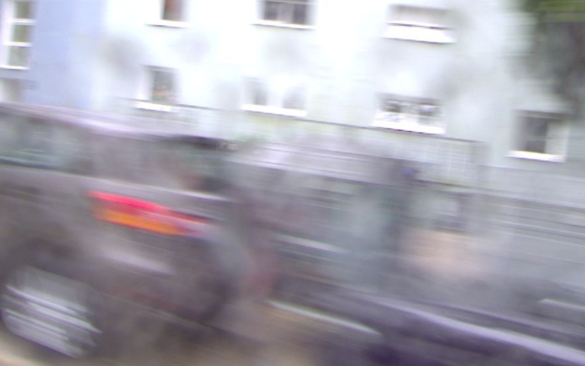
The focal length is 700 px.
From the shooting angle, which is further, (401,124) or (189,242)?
(401,124)

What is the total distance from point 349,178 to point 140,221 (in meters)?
2.53

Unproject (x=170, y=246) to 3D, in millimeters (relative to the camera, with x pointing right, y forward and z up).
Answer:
(-750, 4542, -381)

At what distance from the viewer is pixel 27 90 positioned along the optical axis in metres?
24.9

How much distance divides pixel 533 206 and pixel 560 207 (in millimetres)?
215

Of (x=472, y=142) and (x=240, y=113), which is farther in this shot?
(x=240, y=113)

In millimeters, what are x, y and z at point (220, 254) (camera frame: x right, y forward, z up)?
(-465, 4817, -465)

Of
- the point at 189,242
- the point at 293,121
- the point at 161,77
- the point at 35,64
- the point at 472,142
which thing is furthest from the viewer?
the point at 161,77

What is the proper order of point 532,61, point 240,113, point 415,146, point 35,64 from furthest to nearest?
1. point 35,64
2. point 240,113
3. point 415,146
4. point 532,61

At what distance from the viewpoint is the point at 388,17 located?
2173 cm

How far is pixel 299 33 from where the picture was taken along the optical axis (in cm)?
2258

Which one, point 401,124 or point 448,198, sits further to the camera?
point 401,124

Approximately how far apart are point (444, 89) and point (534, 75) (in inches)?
368

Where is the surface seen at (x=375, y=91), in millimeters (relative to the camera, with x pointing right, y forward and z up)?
(2648, 21799, 2779)

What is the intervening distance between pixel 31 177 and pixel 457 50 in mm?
17506

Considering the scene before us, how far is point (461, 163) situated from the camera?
2098 cm

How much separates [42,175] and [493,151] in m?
17.1

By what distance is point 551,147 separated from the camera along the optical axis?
20629 millimetres

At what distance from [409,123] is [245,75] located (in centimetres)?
561

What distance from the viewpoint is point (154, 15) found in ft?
79.8

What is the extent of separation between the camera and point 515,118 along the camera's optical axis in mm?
20508

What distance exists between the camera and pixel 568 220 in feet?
17.3

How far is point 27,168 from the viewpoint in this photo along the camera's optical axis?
5.49 m
